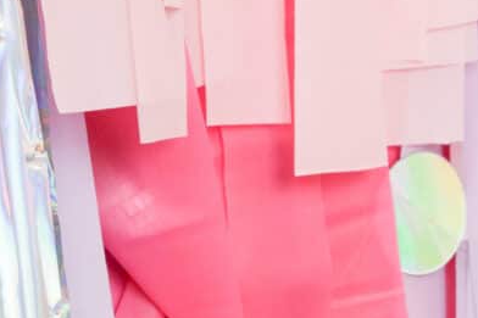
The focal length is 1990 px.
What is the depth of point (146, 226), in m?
1.039
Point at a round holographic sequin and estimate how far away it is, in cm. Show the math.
Location: (427, 211)
Edges: (426, 151), (429, 273)
Apparent size = √((429 - 426)² + (273 - 151)²) = 122 px
Actual size ≈ 7.0 cm
Distance from the camera = focal length × actual size / apparent size = 1990 × 7.0 / 122 = 114.2 cm
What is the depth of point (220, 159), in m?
1.062
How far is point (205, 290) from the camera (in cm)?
103.9
